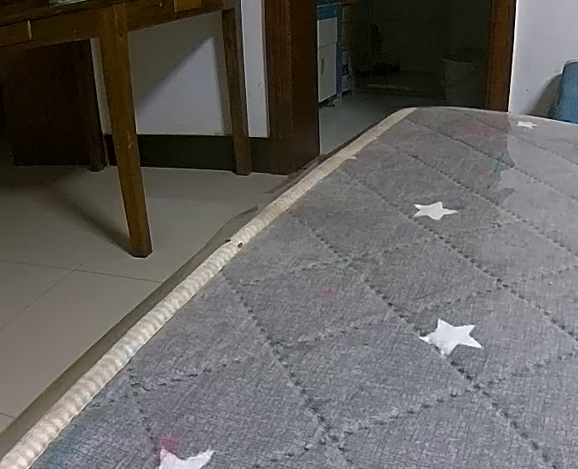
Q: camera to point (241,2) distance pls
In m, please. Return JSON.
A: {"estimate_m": 2.28}
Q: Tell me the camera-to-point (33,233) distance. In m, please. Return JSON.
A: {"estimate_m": 2.11}
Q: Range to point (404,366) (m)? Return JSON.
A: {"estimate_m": 0.22}
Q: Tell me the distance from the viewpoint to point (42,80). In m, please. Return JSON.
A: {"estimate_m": 2.68}
